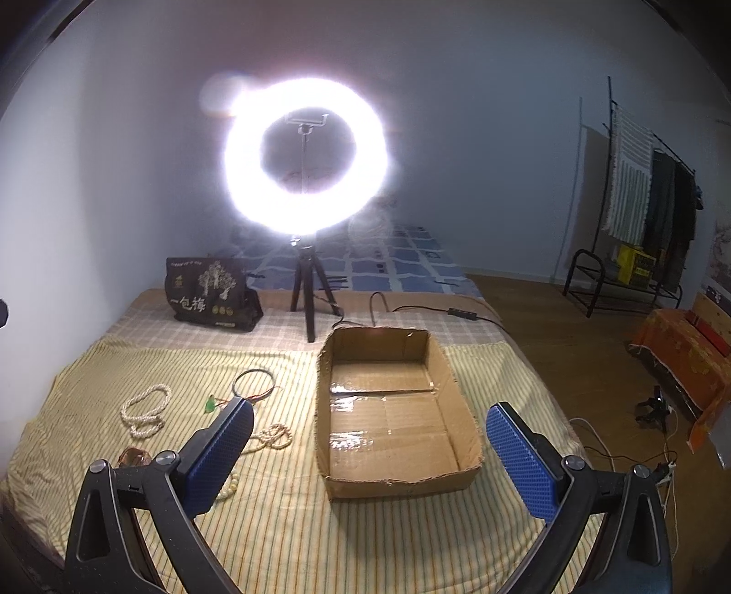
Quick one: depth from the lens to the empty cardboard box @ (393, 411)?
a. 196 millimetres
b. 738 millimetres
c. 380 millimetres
c

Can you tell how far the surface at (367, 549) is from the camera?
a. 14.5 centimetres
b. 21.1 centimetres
b

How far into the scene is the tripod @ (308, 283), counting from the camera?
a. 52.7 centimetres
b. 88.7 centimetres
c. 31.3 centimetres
a

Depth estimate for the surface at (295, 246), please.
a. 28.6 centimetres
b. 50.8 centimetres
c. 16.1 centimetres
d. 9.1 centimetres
b

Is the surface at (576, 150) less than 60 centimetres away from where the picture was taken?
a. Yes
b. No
b

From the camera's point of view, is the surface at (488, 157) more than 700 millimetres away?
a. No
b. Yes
b

